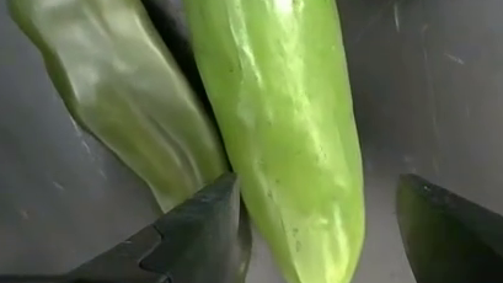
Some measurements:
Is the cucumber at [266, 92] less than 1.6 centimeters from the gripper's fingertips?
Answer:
no
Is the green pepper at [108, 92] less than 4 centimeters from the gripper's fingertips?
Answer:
no
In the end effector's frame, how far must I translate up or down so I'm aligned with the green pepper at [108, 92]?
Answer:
up 2.2 centimeters
